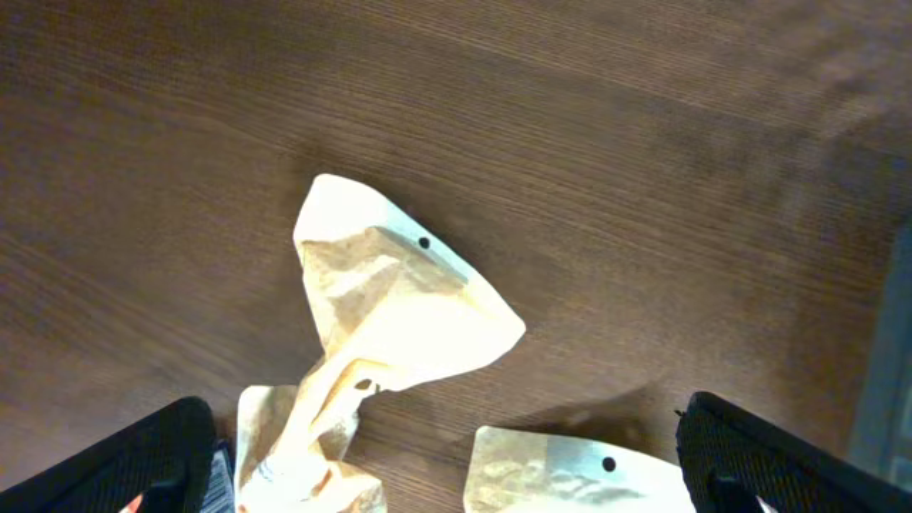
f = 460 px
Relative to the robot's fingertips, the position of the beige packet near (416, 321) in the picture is higher.
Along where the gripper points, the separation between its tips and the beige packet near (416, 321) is 6 inches.
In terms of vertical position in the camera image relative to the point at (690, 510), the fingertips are further up.
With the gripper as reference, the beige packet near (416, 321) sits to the left.
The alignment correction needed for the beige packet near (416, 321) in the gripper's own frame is 1 inch to the left and 3 inches down.
